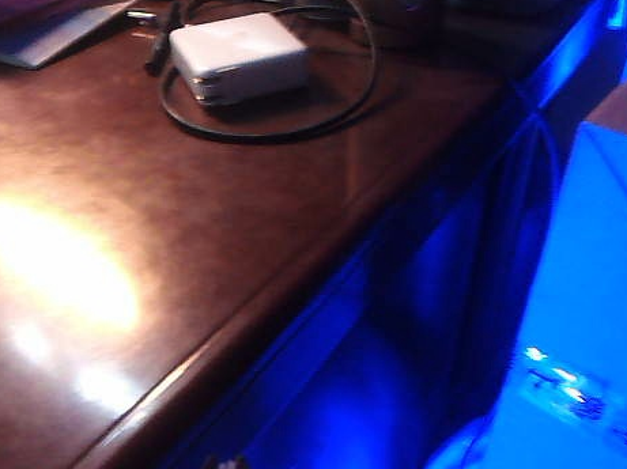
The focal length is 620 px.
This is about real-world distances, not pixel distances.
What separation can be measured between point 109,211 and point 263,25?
20.2cm

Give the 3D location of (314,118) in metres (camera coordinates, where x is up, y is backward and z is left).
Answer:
(0.074, -0.397, -0.001)

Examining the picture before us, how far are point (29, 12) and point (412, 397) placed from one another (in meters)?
0.686

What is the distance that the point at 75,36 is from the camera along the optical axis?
50.4 centimetres

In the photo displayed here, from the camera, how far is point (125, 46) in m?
0.505

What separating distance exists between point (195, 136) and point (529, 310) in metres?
0.238

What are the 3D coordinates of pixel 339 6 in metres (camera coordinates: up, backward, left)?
(0.188, -0.509, -0.021)

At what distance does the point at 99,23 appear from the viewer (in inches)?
20.51

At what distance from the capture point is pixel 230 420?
248mm

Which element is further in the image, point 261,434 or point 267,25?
point 267,25

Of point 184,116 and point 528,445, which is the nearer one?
point 184,116

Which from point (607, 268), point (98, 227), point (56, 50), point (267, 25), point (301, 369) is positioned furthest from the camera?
point (56, 50)

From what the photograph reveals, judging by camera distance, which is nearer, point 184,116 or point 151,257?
point 151,257

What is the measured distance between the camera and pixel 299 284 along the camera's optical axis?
27.9cm

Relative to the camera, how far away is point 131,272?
11.15 inches

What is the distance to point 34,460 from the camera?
208 mm

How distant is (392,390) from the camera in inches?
33.61

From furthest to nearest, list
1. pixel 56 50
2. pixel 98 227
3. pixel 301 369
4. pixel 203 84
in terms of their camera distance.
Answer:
pixel 56 50 > pixel 203 84 > pixel 98 227 > pixel 301 369

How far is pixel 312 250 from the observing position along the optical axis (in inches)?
11.61

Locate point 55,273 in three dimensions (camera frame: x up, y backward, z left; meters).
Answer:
(-0.018, -0.283, 0.120)

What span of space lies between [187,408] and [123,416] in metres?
0.023

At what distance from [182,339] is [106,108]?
229mm

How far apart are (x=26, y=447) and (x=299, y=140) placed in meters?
0.230
